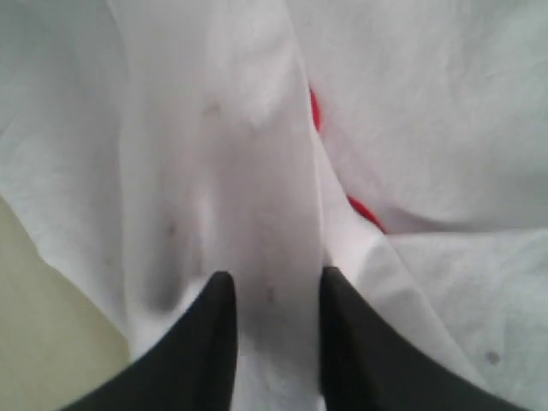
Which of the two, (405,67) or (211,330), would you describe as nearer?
(211,330)

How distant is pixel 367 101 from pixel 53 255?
0.123m

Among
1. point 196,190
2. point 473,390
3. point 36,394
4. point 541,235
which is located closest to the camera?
point 473,390

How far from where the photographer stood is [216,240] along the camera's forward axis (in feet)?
0.473

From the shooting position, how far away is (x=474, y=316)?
0.129 meters

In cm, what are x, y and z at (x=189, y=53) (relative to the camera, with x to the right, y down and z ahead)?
(-2.9, -4.7, 15.0)

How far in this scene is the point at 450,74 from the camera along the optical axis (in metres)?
0.127

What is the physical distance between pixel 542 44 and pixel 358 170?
0.062 meters

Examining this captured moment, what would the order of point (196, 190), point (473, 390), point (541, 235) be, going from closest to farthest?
point (473, 390) < point (541, 235) < point (196, 190)

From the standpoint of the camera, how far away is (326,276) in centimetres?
10.9

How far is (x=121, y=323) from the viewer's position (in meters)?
0.156

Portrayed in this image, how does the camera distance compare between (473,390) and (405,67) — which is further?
(405,67)

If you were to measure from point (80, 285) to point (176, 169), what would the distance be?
0.181ft

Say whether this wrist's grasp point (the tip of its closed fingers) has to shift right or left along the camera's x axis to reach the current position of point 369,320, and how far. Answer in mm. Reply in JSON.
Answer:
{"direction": "right", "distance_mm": 21}

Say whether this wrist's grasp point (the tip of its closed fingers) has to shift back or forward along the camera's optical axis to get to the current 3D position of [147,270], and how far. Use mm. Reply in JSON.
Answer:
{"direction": "forward", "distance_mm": 31}

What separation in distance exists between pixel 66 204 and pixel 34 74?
2.28 inches

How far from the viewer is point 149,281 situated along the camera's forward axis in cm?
15.1

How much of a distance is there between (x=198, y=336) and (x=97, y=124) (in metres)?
0.116

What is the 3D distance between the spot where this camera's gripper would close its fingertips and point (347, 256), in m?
0.030

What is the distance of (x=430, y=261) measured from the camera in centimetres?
13.2

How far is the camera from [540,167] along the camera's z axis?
12.1cm

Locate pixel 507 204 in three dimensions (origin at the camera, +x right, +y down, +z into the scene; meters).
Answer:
(0.068, 0.005, 0.124)

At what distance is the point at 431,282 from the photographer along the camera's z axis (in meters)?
0.133

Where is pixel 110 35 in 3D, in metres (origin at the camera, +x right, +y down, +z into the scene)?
(-0.063, -0.059, 0.164)

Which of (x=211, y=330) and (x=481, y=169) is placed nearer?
(x=211, y=330)

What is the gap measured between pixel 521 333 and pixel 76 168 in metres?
0.161

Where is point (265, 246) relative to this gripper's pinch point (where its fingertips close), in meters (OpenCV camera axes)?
(-0.002, -0.013, 0.016)
